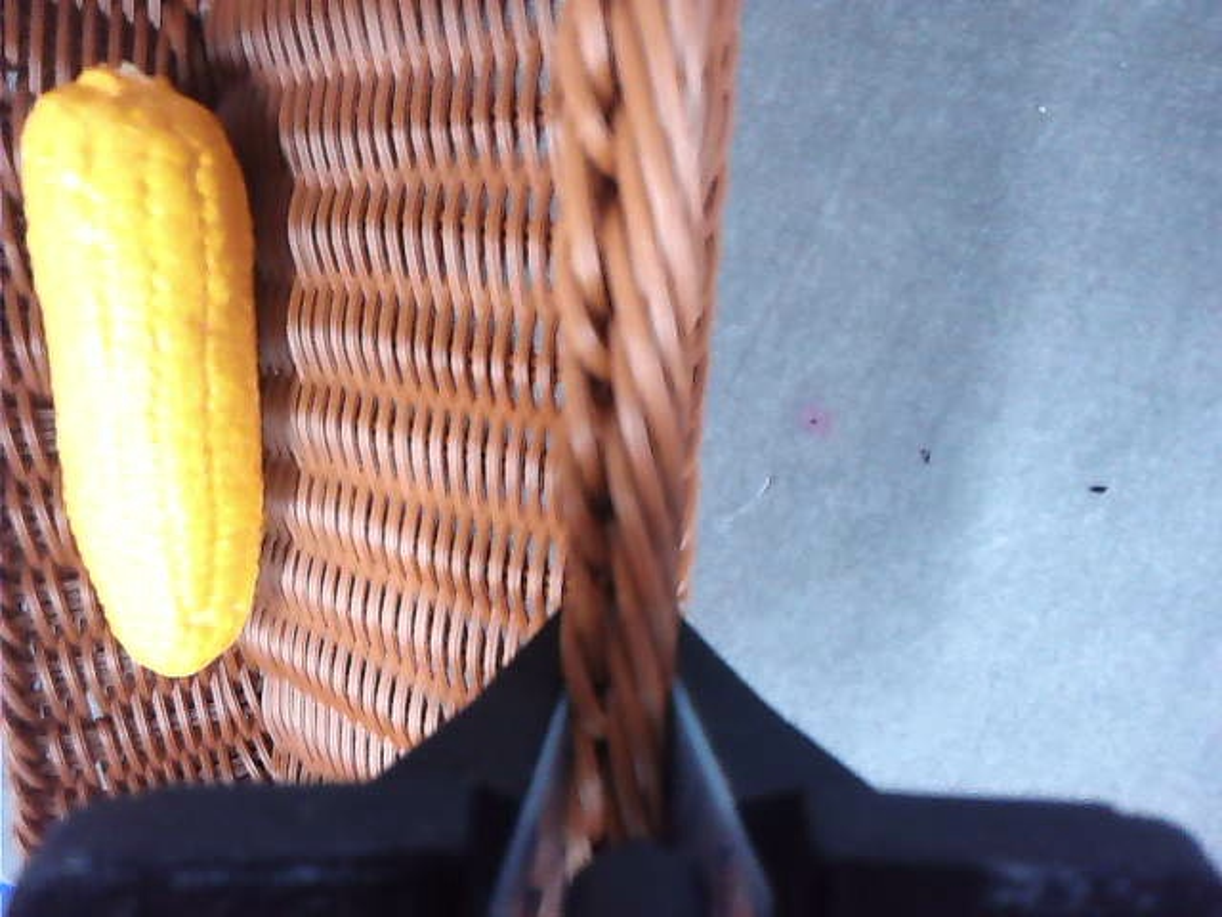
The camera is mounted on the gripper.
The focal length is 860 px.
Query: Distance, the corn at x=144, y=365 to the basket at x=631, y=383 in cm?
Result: 13.9
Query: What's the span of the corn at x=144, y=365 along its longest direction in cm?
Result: 13.6
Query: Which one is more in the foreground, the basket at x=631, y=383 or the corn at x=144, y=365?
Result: basket
